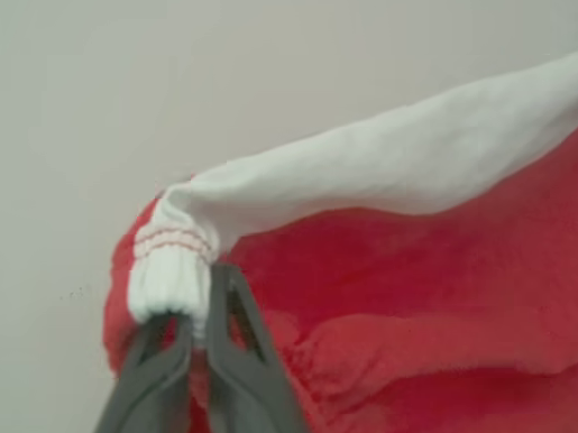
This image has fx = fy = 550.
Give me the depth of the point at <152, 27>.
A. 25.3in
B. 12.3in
B.
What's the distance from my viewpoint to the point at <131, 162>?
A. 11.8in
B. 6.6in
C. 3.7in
A.
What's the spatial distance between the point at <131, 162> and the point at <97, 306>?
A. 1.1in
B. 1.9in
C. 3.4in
C.
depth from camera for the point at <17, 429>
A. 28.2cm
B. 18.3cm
A.
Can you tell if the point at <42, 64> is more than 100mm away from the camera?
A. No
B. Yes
B.
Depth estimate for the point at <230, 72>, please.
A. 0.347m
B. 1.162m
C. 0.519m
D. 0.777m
A.
